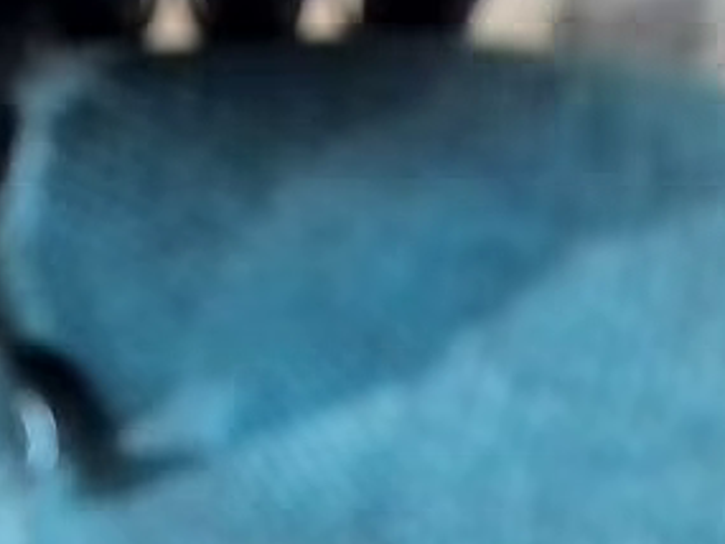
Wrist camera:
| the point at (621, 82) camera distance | 9.4 cm. |
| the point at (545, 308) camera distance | 8.8 cm. |
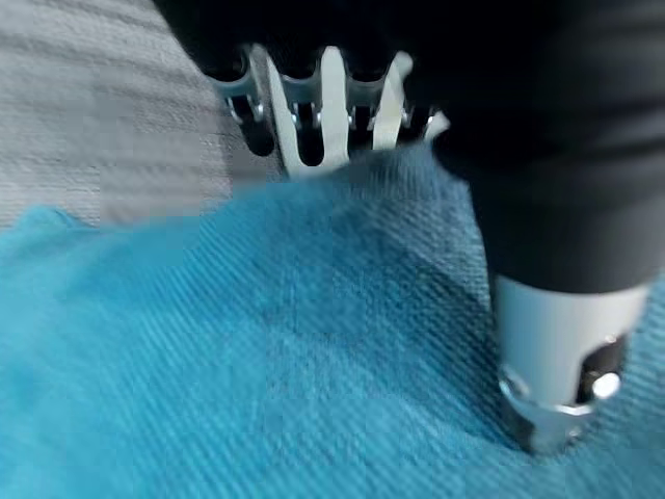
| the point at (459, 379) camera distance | 7.7 cm. |
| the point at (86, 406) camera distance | 9.5 cm. |
